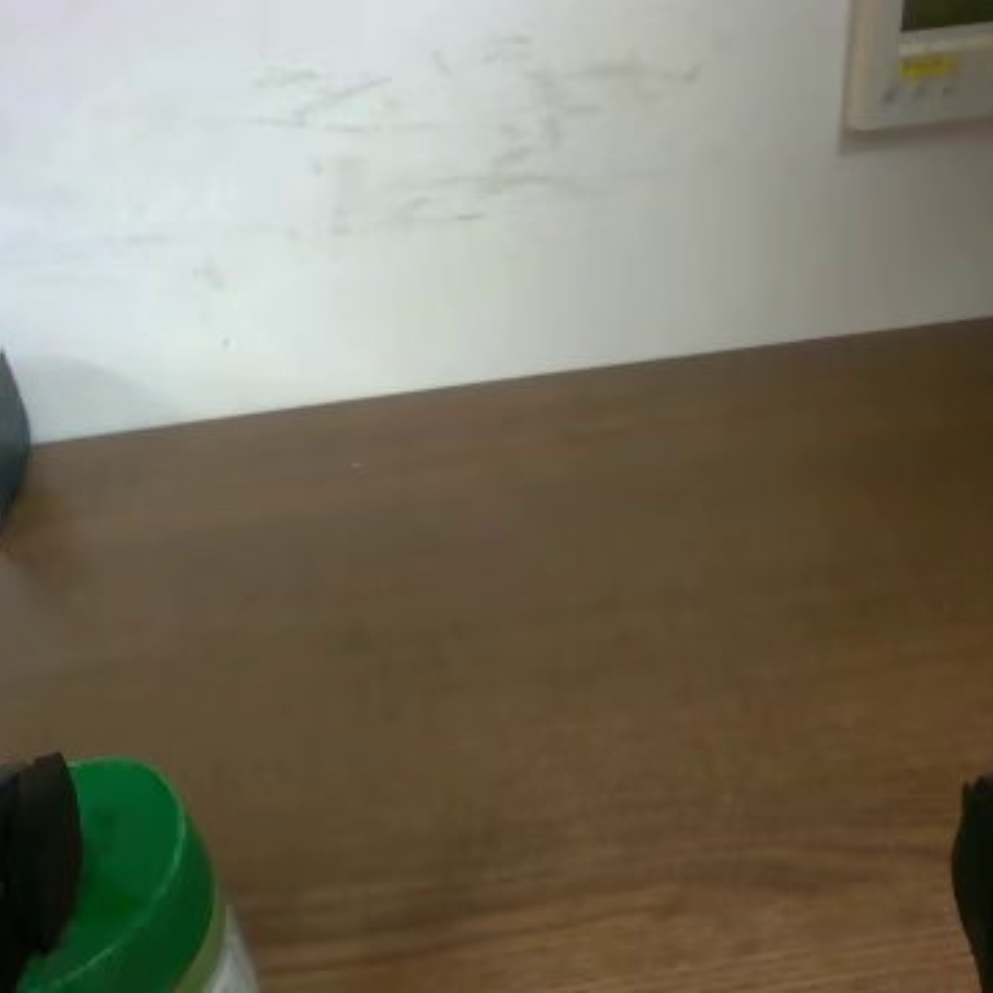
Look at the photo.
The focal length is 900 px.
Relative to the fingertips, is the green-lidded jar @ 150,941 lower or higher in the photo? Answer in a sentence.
The green-lidded jar @ 150,941 is lower in the photo.
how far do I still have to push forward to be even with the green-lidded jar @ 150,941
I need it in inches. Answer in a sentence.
The green-lidded jar @ 150,941 lies ahead of the gripper tips, along the gripper axis, by 2.3 inches.
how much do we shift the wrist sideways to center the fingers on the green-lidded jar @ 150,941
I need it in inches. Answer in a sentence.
For the fingers to line up with the green-lidded jar @ 150,941, the hand should shift 2.9 inches to the left.
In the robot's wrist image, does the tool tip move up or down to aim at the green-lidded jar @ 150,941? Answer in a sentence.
For the fingers to point right at the green-lidded jar @ 150,941, the wrist-cam view says move down.
